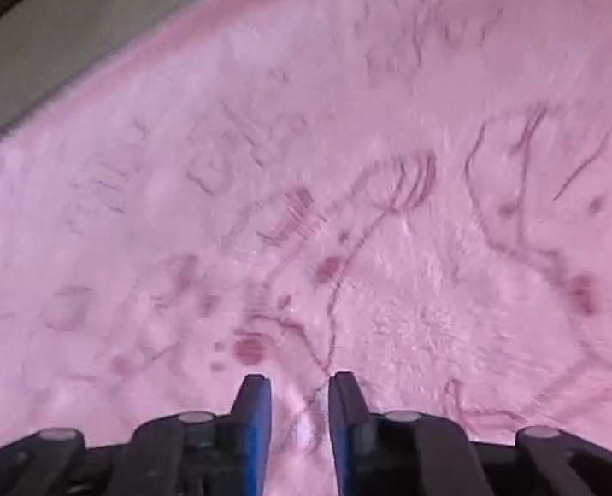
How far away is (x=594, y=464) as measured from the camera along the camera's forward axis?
0.254ft

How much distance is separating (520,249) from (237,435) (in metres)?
0.126

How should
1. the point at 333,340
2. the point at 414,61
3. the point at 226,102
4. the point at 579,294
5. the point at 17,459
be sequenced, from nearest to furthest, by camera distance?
the point at 17,459 < the point at 579,294 < the point at 333,340 < the point at 414,61 < the point at 226,102

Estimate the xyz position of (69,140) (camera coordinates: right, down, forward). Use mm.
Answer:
(-154, -70, 392)

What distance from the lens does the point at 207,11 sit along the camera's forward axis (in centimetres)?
36.2

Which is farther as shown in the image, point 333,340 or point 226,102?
point 226,102

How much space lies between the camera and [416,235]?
21.6 centimetres

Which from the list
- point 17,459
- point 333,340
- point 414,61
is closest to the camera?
point 17,459

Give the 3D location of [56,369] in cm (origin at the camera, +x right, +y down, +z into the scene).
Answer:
(-12.0, 5.9, 28.7)

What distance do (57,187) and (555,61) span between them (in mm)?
292

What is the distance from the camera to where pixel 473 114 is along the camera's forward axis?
227 mm

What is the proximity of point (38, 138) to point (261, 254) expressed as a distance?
10.08 inches

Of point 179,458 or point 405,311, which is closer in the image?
point 179,458

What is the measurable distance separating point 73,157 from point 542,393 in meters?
0.316

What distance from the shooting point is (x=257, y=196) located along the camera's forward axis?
269 mm

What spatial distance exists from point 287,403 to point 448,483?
0.457ft

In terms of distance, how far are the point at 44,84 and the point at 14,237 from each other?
4.228ft

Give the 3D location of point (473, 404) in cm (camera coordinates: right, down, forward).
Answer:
(4.8, 4.5, 17.6)

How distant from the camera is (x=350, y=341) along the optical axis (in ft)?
0.688

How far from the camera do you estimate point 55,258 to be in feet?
1.096

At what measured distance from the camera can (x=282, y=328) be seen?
227 millimetres

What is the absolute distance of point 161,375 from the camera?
24.9 centimetres

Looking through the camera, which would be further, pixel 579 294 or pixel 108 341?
pixel 108 341
